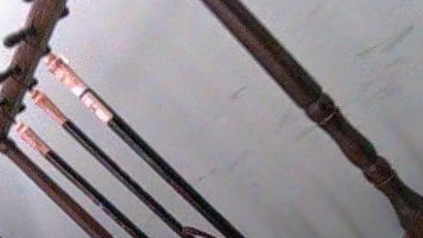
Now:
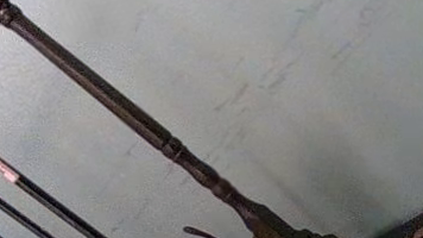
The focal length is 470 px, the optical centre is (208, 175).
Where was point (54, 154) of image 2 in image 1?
[148, 85]
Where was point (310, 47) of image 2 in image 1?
out of view
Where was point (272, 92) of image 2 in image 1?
out of view
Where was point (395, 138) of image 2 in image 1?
out of view
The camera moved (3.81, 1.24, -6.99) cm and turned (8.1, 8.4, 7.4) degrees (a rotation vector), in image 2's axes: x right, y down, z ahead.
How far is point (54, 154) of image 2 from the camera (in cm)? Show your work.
Same point in image 1: (148, 85)
Lens distortion: small
Without the rotation = (148, 85) rotated by (-8.1, -8.4, -7.4) degrees = (71, 164)
Disparity in x = 71 - 54 = 17 px
Pixels from centre = 71 - 208 = -137 px
Depth = (focal length · move right - pixels from centre · move ahead) / disparity = (470 · 3.81 - (-137) · (-6.99)) / 17 = (1790.7 - 957.63) / 17 = 833.07 / 17 = 49.0 cm
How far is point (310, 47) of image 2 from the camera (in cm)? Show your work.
Same point in image 1: out of view, so can't triangulate
Depth ≈ 33.3 cm
